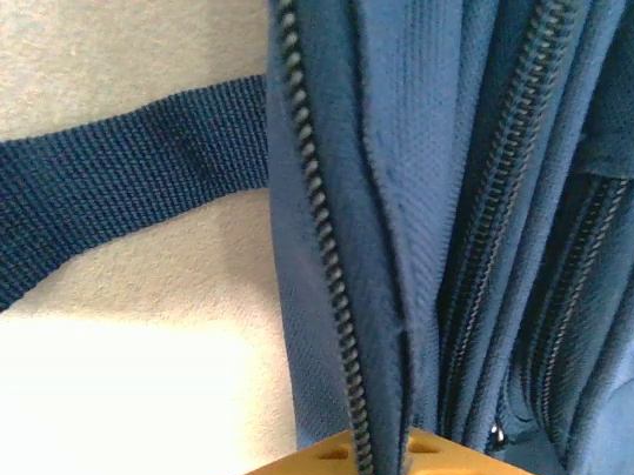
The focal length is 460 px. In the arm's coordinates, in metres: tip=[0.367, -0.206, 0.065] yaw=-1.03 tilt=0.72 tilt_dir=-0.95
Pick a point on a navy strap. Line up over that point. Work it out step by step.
Navy strap: pixel (82, 187)
Going straight down, the gripper lands at: (311, 393)
Gap right in the picture: about -0.034 m
Gap up in the picture: about 0.051 m
Picture right, in the arm's axes = (cos(yaw), sin(yaw)) = (cos(-1.03), sin(-1.03)) = (0.515, -0.857)
Picture up, in the arm's axes = (-sin(yaw), cos(yaw)) = (0.857, 0.515)
Move = gap right * picture right + gap up * picture up = -0.034 * (0.515, -0.857) + 0.051 * (0.857, 0.515) = (0.026, 0.055) m
New position = tip + move = (0.367, -0.206) + (0.026, 0.055) = (0.393, -0.151) m
Length of the move = sqrt(0.026^2 + 0.055^2) = 0.061 m
Already lined up (within 0.02 m)? 0.061 >= 0.02, so no
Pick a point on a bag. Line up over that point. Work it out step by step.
Bag: pixel (513, 196)
Going straight down, the gripper lands at: (311, 393)
Gap right in the picture: about 0.028 m
Gap up in the picture: about 0.049 m
Picture right, in the arm's axes = (cos(yaw), sin(yaw)) = (cos(-1.03), sin(-1.03)) = (0.515, -0.857)
Picture up, in the arm's axes = (-sin(yaw), cos(yaw)) = (0.857, 0.515)
Move = gap right * picture right + gap up * picture up = 0.028 * (0.515, -0.857) + 0.049 * (0.857, 0.515) = (0.056, 0.001) m
New position = tip + move = (0.367, -0.206) + (0.056, 0.001) = (0.423, -0.205) m
Length of the move = sqrt(0.056^2 + 0.001^2) = 0.056 m
Already lined up (within 0.02 m)? 0.056 >= 0.02, so no
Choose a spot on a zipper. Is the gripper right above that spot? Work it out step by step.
Zipper: pixel (547, 38)
Going straight down, the gripper lands at: (311, 393)
Gap right in the picture: about 0.028 m
Gap up in the picture: about 0.075 m
Picture right, in the arm's axes = (cos(yaw), sin(yaw)) = (cos(-1.03), sin(-1.03)) = (0.515, -0.857)
Picture up, in the arm's axes = (-sin(yaw), cos(yaw)) = (0.857, 0.515)
Move = gap right * picture right + gap up * picture up = 0.028 * (0.515, -0.857) + 0.075 * (0.857, 0.515) = (0.079, 0.015) m
New position = tip + move = (0.367, -0.206) + (0.079, 0.015) = (0.446, -0.191) m
Length of the move = sqrt(0.079^2 + 0.015^2) = 0.080 m
Lined up (within 0.02 m)? 0.080 >= 0.02, so no
